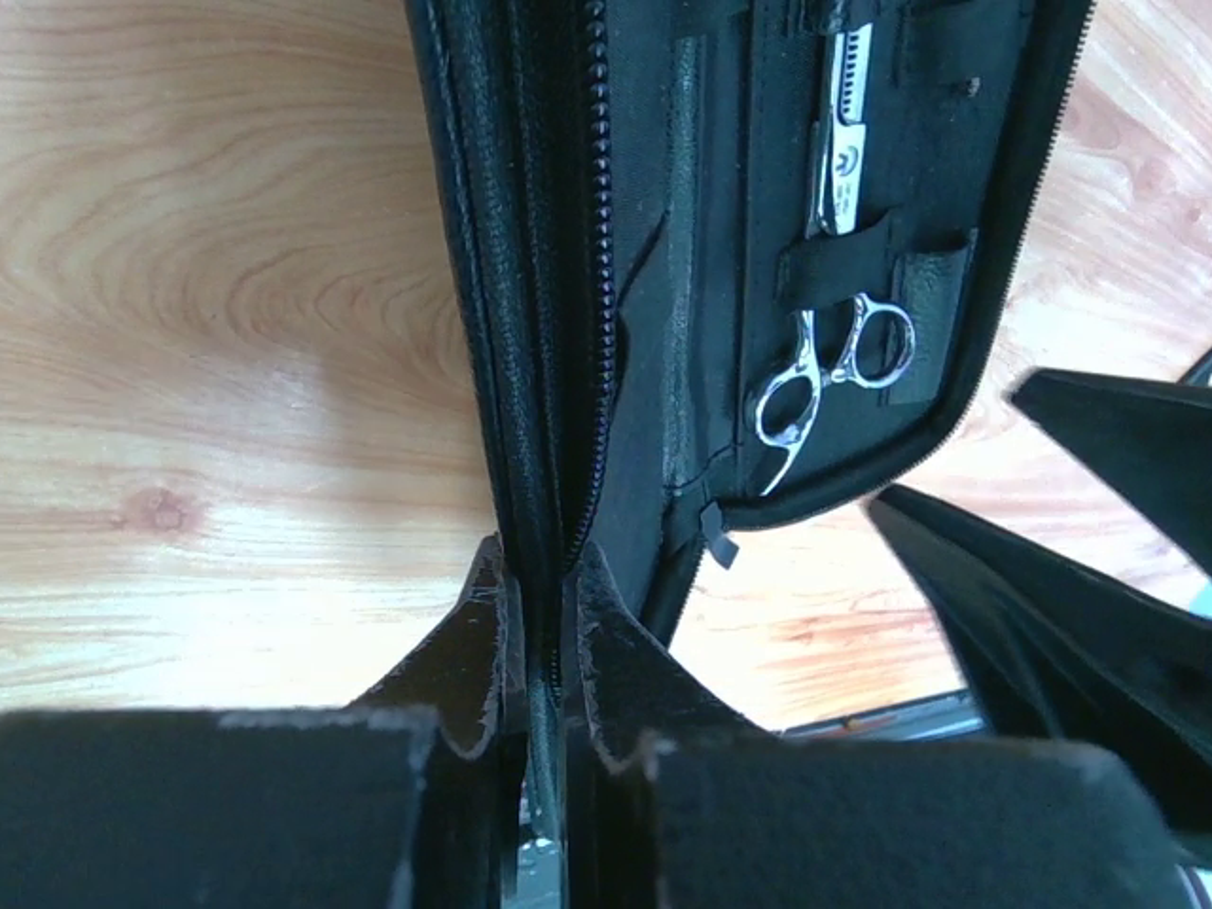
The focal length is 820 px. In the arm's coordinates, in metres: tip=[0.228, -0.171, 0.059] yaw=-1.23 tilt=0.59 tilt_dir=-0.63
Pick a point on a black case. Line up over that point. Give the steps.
Black case: pixel (663, 86)
Spot straight below the gripper: (434, 426)
Error right in the image ≈ 0.042 m
Error up in the image ≈ 0.072 m
Image right, in the arm's axes = (cos(yaw), sin(yaw)) = (cos(-1.23), sin(-1.23)) = (0.334, -0.942)
Image up, in the arm's axes = (-sin(yaw), cos(yaw)) = (0.942, 0.334)
Move = error right · image right + error up · image up = 0.042 · (0.334, -0.942) + 0.072 · (0.942, 0.334) = (0.082, -0.016) m
Target = tip + move = (0.228, -0.171) + (0.082, -0.016) = (0.310, -0.187) m
Length of the move = √(0.082² + (-0.016)²) = 0.084 m
Already lined up (within 0.02 m)? 0.084 ≥ 0.02, so no
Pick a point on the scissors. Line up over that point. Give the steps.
Scissors: pixel (802, 370)
Spot straight below the gripper: (434, 426)
Error right in the image ≈ 0.100 m
Error up in the image ≈ -0.003 m
Image right, in the arm's axes = (cos(yaw), sin(yaw)) = (cos(-1.23), sin(-1.23)) = (0.334, -0.942)
Image up, in the arm's axes = (-sin(yaw), cos(yaw)) = (0.942, 0.334)
Move = error right · image right + error up · image up = 0.100 · (0.334, -0.942) + (-0.003) · (0.942, 0.334) = (0.031, -0.095) m
Target = tip + move = (0.228, -0.171) + (0.031, -0.095) = (0.259, -0.266) m
Length of the move = √(0.031² + (-0.095)²) = 0.100 m
Already lined up (within 0.02 m)? 0.100 ≥ 0.02, so no
